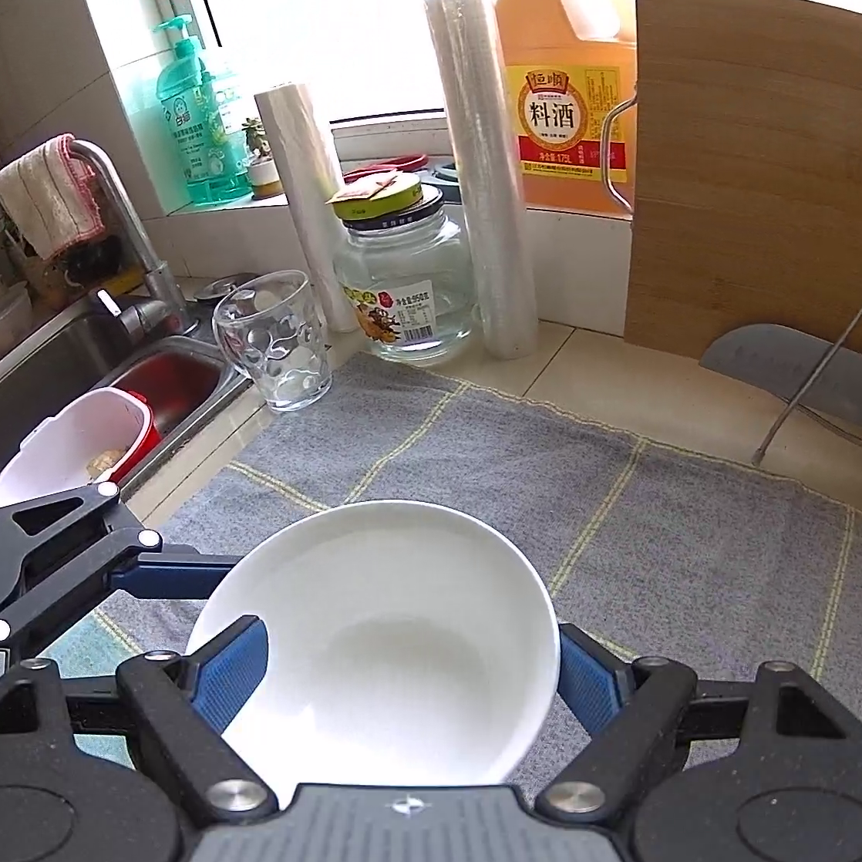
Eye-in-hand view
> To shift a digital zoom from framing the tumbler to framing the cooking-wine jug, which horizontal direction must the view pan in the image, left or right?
right
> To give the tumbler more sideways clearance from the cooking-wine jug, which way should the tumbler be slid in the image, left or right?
left
